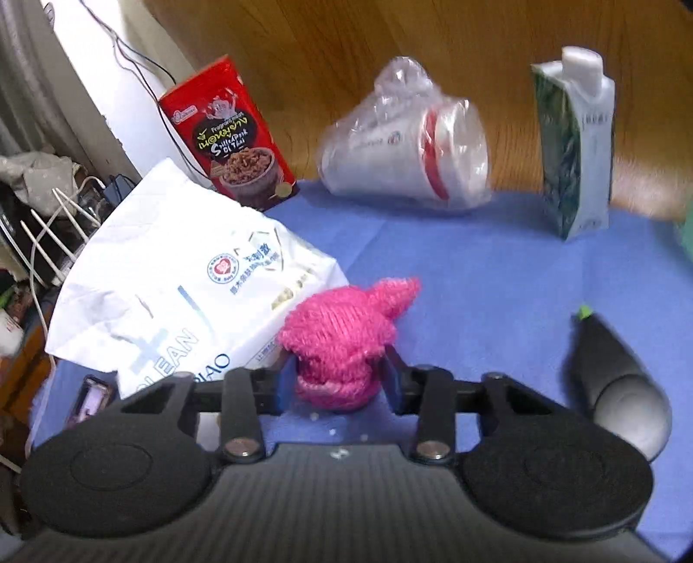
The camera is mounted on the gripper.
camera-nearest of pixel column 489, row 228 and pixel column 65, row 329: Pixel column 65, row 329.
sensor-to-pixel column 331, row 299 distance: 0.135m.
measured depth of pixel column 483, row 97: 0.248m.
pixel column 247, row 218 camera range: 0.200m.
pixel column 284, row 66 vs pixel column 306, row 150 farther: Pixel column 306, row 150.
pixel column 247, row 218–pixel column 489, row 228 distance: 0.172m.
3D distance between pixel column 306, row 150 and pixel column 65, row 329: 0.369m.
